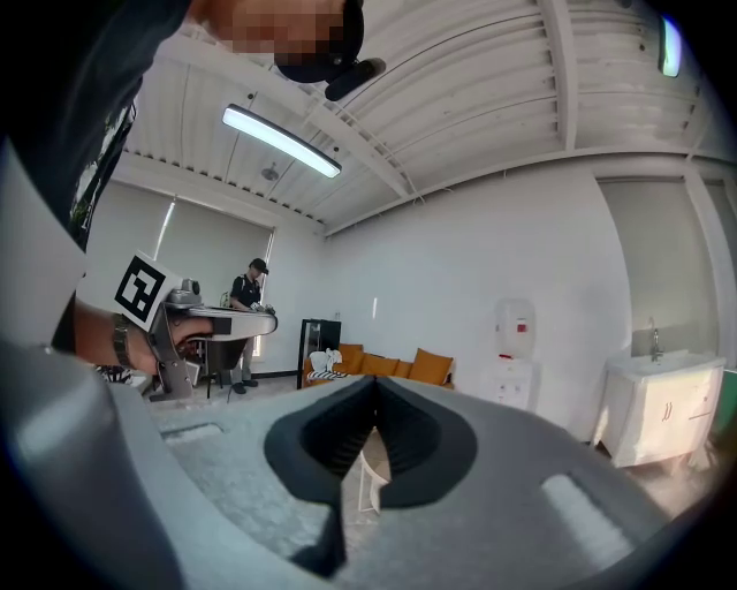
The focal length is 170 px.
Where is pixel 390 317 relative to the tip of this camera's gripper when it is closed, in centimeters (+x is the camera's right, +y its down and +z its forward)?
(27.3, 32.5, 217.3)

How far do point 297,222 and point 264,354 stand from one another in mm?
2487

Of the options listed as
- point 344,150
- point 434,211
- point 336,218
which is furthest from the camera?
point 336,218

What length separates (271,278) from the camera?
2816mm

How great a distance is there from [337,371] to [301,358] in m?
0.554

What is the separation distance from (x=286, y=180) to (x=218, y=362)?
283.5 centimetres

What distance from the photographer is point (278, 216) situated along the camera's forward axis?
9.112 feet

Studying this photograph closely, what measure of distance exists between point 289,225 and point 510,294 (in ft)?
11.841

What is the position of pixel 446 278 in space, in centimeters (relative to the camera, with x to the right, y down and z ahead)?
(84.6, -12.3, 185.6)

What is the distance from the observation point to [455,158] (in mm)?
1638

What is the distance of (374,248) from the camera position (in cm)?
269.7

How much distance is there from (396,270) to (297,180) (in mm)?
1965

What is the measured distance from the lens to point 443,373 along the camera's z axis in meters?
1.557

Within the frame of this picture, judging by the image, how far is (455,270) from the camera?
1800 mm

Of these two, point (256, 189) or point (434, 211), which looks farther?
point (256, 189)

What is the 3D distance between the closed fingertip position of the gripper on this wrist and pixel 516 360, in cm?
159.8

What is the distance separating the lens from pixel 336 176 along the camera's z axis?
84.29 inches

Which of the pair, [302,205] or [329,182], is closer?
[329,182]

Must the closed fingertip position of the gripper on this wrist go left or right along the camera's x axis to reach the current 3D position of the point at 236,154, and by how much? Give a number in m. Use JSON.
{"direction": "left", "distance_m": 1.731}

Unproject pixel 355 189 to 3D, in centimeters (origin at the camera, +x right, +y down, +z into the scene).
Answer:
(-23.8, -150.2, 239.7)

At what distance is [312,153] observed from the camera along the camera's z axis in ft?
4.445

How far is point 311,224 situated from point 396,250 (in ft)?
6.425

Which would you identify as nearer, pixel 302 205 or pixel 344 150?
pixel 344 150

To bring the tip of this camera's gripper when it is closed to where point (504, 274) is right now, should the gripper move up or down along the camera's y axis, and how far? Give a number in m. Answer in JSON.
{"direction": "up", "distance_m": 0.193}

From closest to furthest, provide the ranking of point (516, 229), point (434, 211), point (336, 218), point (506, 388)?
point (506, 388) → point (516, 229) → point (434, 211) → point (336, 218)

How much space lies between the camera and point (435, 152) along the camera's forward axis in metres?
1.620

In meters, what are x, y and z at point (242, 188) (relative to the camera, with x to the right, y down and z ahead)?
(-2.127, -1.668, 2.238)
